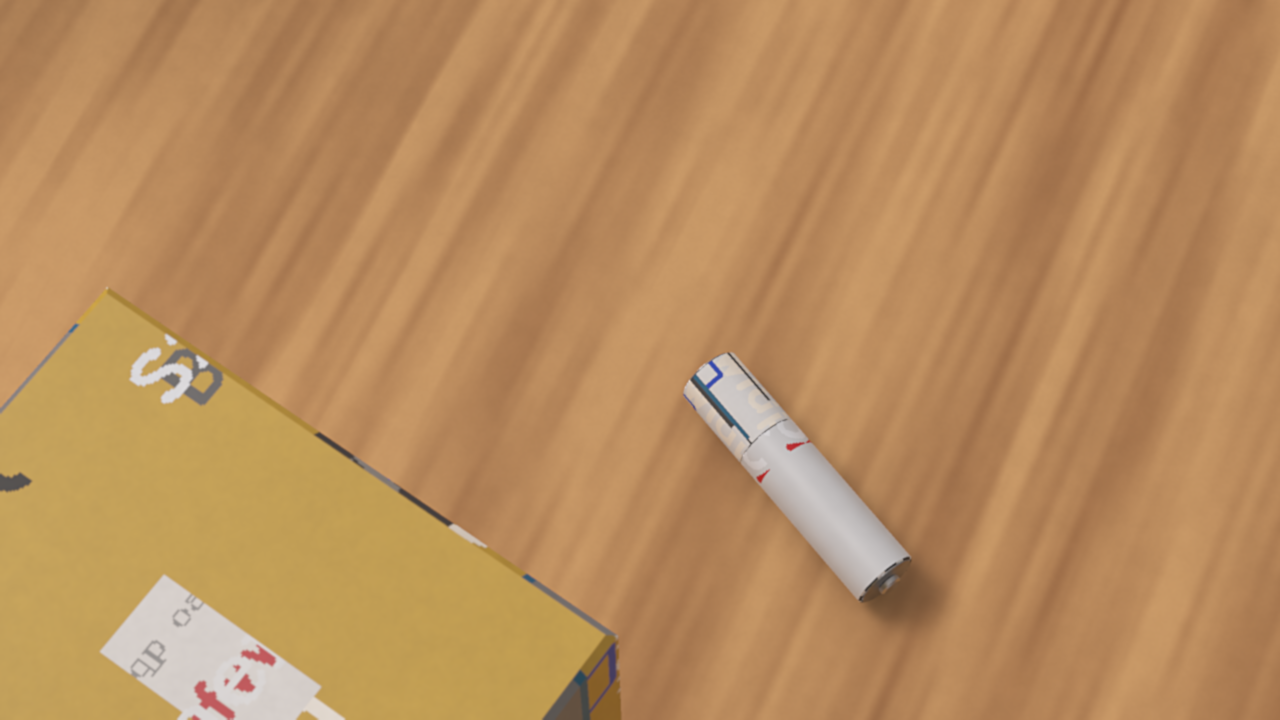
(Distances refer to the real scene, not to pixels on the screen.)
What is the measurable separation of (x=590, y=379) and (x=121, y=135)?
0.091 m

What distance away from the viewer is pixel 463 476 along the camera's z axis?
42.3 cm

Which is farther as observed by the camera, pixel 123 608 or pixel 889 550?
pixel 889 550

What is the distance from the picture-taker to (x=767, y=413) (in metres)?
0.416

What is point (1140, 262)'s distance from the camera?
17.22 inches

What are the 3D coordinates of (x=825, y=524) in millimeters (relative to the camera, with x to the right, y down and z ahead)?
(28, 25, 409)

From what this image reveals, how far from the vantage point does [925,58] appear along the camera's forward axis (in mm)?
453

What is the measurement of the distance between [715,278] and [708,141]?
0.083 feet

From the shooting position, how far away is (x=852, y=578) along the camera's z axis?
0.407 metres

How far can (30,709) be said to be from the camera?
0.237 m

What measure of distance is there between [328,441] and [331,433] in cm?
17.9

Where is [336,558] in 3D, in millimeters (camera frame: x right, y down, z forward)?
(-27, 18, 243)

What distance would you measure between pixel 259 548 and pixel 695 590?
17.8cm

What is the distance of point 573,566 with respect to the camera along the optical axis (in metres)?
0.416

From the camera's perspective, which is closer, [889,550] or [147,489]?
[147,489]

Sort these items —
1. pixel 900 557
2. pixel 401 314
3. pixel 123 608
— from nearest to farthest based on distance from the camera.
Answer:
pixel 123 608, pixel 900 557, pixel 401 314

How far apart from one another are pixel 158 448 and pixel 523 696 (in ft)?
0.136

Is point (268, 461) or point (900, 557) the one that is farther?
point (900, 557)

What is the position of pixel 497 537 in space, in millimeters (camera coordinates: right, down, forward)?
(-22, 28, 418)

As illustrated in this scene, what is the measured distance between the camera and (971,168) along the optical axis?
0.445 m

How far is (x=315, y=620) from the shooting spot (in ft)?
0.789

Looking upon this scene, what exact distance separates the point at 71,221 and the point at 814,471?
13.0 centimetres

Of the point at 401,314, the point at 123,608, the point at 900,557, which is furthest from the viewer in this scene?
the point at 401,314
